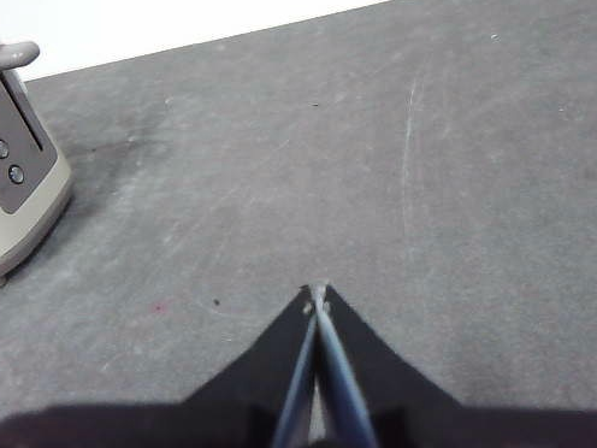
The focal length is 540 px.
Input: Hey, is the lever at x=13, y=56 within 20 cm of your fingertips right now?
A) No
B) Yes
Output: A
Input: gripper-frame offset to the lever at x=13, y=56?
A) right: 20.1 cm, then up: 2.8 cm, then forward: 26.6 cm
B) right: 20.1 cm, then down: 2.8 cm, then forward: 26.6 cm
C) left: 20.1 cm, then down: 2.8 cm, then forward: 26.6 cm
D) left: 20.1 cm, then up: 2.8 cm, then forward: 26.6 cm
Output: D
